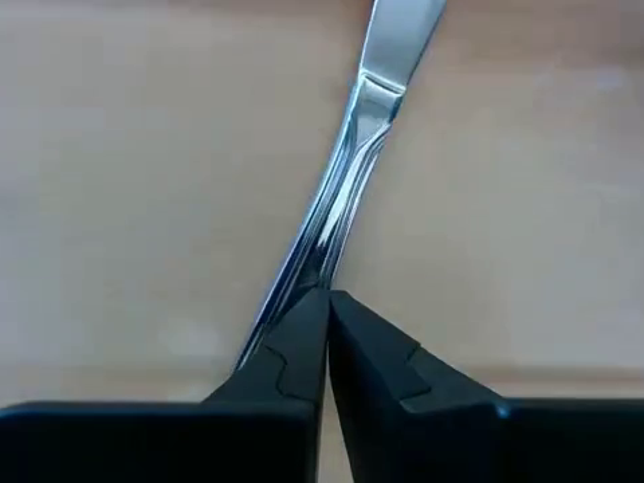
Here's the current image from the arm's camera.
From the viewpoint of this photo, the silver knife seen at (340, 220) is 10.5 cm away.
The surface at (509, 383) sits 11.2 cm from the camera.
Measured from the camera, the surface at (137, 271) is 10.2 cm away.
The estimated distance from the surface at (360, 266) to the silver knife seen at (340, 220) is 1.2 cm.
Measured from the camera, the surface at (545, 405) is 3.8 cm away.
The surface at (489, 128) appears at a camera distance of 10.7 cm.
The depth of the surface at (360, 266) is 10.7 cm.
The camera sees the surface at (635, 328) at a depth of 11.4 cm.
